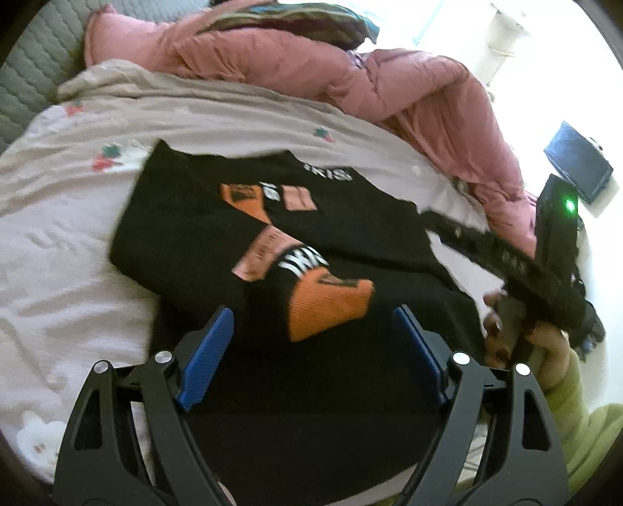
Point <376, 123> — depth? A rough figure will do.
Around 63 centimeters.
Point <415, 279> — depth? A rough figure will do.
Around 31 centimeters.
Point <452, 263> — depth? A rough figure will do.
Around 40 centimeters.
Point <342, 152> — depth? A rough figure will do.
Around 48 centimeters.
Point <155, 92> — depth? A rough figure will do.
Around 36 centimeters.
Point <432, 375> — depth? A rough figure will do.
Around 7 centimeters.
